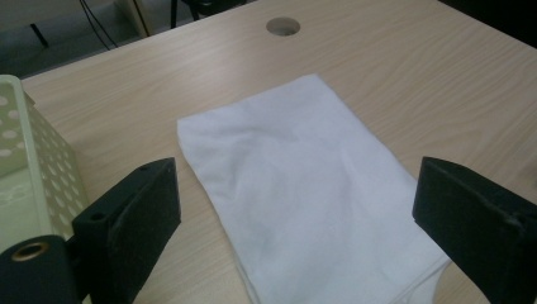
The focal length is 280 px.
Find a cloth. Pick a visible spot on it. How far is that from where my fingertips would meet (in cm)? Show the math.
Where the fingertips would meet: pixel (292, 170), depth: about 11.4 cm
Cloth: pixel (304, 184), depth: about 24.2 cm
Ahead = object depth - fingertip depth = 24.2 - 11.4 = 12.8 cm
Right of the fingertips: about 2.2 cm
Down from the fingertips: about 2.1 cm
Straight-line distance = sqrt(ahead^2 + right^2 + down^2) = sqrt(12.8^2 + 2.2^2 + 2.1^2) = 13.2 cm
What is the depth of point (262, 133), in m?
0.268
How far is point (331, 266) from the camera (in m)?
0.201
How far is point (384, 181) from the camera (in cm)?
24.3
